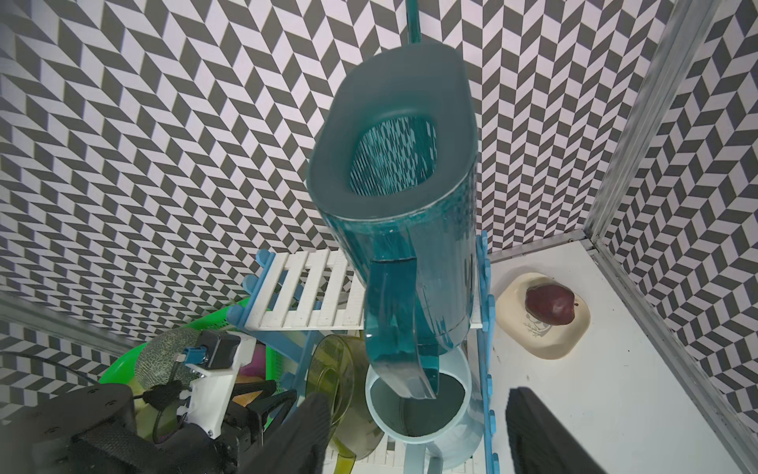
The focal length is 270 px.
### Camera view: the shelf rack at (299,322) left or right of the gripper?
left

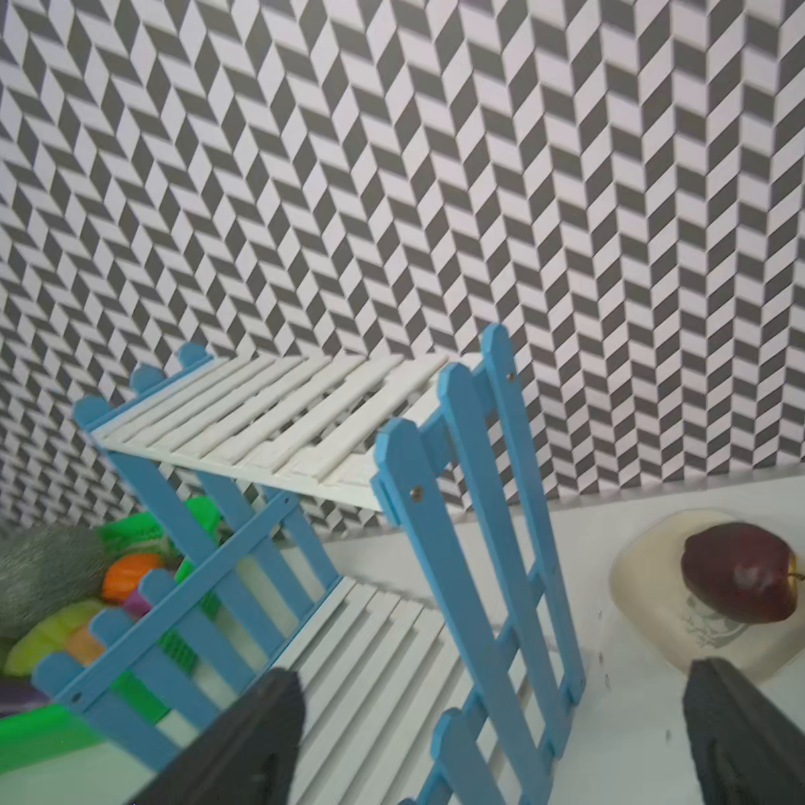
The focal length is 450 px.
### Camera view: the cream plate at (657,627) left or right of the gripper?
right

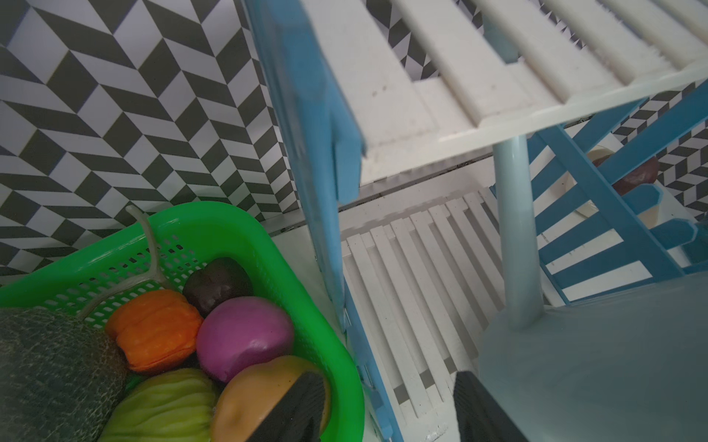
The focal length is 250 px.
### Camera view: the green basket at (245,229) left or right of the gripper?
left

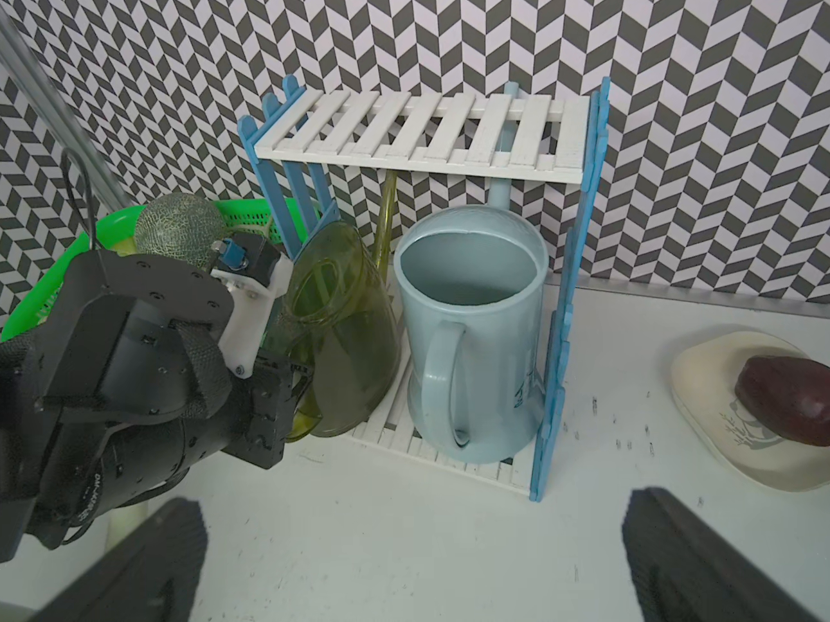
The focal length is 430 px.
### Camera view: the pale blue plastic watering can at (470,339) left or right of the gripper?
right

